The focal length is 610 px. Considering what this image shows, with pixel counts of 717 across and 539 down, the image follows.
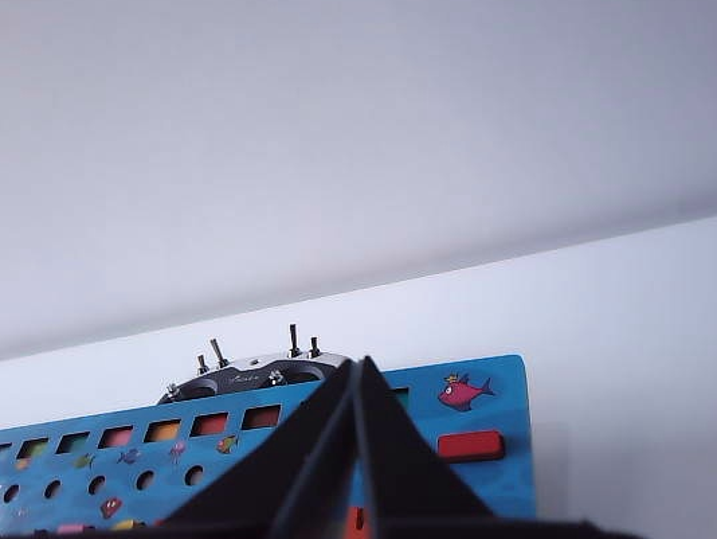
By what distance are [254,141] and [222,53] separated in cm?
8.8

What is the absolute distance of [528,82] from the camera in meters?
0.539

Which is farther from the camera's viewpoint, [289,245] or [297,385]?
[289,245]

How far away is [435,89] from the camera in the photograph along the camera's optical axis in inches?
21.91

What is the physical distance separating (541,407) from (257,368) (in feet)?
0.734

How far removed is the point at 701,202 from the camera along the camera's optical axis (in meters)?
0.570

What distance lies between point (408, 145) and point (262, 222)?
0.188 metres

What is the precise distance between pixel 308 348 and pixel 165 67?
0.994 ft

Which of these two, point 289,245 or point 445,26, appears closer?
point 445,26

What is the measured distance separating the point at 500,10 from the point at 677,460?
0.372 m

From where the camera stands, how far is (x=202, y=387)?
1.666 feet

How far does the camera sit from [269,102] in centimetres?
59.1

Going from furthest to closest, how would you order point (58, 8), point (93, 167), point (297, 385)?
point (93, 167) > point (58, 8) > point (297, 385)

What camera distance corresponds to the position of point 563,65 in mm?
526

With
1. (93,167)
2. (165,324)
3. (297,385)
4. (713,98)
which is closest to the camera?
(297,385)

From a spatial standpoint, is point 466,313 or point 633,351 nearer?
point 633,351

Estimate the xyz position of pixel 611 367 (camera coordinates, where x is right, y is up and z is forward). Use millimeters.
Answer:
(190, -74, 450)

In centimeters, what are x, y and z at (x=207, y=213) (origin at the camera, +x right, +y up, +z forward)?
(-16.5, 6.2, 67.9)

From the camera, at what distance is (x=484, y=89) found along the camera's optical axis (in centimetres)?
54.9

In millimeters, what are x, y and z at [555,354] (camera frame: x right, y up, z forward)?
(159, -68, 486)

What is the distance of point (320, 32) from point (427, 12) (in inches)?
3.82

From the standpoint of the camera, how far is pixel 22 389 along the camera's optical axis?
2.519 ft

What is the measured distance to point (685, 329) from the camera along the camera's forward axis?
45.7cm
